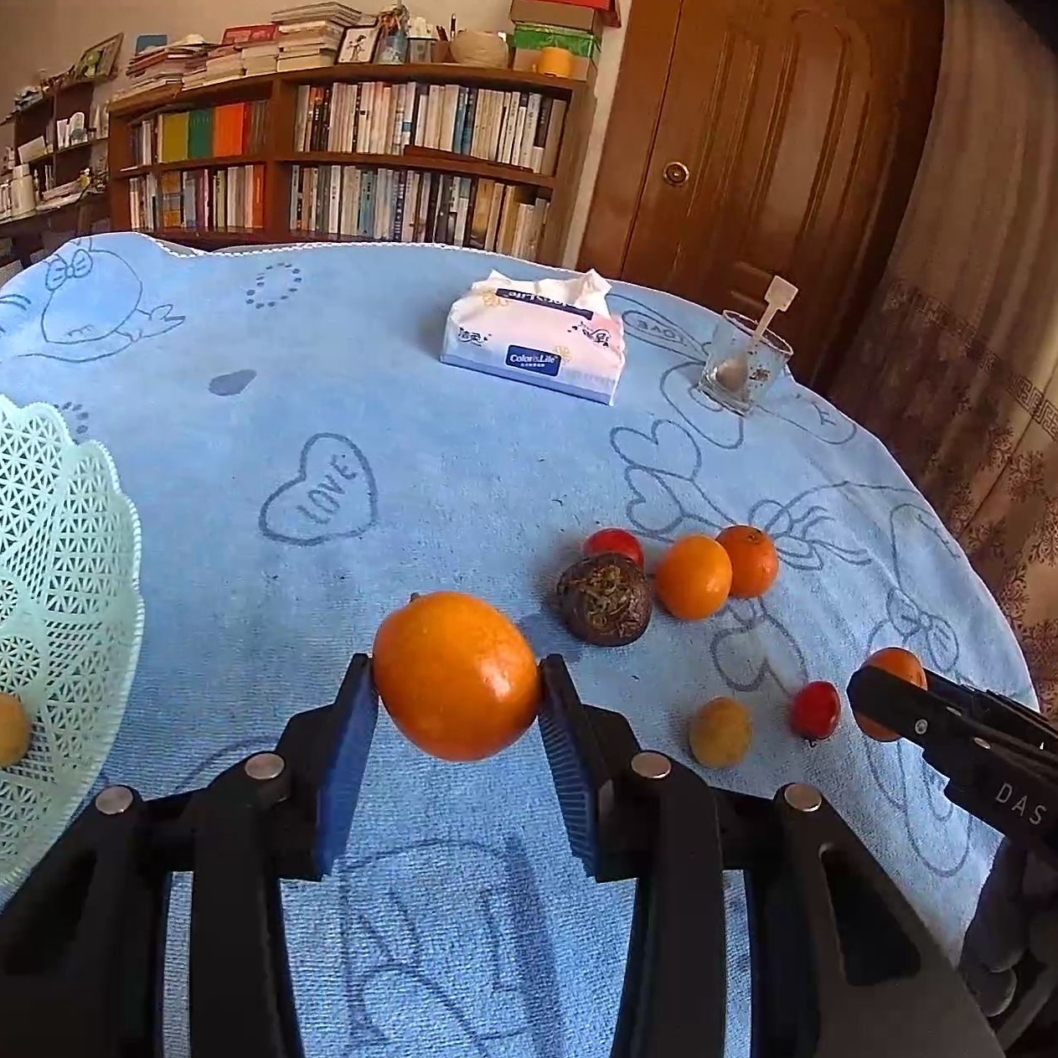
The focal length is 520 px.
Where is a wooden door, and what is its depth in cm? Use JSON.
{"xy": [735, 143], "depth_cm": 87.7}
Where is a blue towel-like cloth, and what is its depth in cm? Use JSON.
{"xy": [425, 427], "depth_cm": 29.8}
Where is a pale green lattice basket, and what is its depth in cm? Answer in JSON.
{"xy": [40, 528], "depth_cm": 17.6}
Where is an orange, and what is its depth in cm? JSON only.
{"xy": [456, 675], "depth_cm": 10.5}
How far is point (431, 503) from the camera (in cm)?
25.6
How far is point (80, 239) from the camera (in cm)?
28.7
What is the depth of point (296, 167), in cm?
114.9
